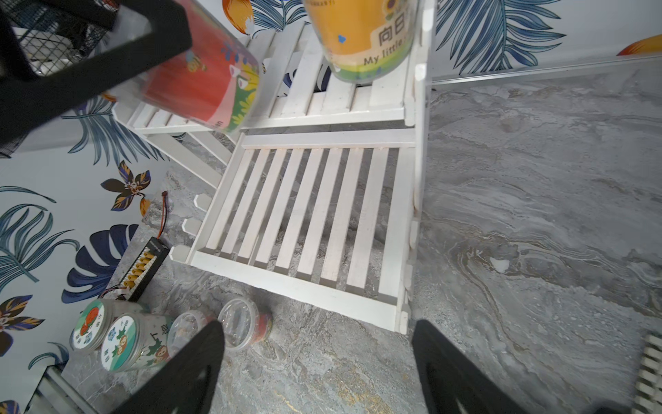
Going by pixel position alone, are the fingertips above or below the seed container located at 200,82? below
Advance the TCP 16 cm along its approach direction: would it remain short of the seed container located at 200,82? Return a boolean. false
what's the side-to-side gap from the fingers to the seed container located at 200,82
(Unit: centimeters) left by 6.5
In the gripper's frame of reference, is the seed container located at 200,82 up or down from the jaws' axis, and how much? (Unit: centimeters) up by 8.6
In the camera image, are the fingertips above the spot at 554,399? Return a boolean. true
